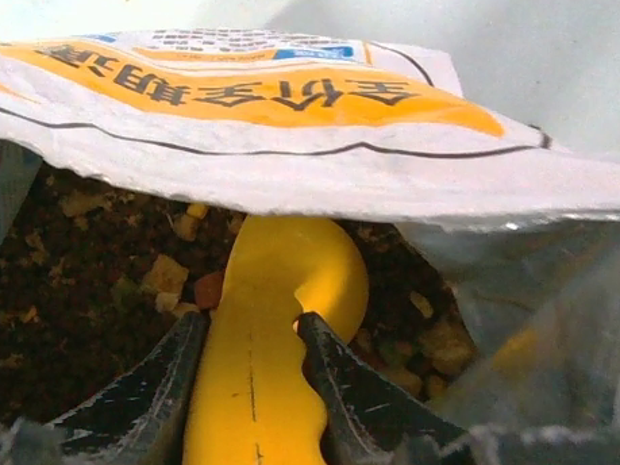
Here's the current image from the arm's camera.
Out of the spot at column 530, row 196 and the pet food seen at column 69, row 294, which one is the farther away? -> The pet food seen at column 69, row 294
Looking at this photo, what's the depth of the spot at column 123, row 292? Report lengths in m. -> 0.246 metres
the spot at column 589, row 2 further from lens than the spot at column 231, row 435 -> Yes
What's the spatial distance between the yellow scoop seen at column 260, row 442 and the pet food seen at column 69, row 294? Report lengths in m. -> 0.187 metres
